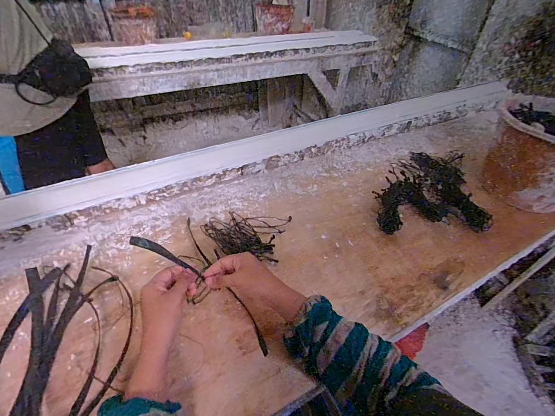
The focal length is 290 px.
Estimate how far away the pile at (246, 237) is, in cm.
59.2
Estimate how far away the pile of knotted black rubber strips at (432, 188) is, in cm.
71.7
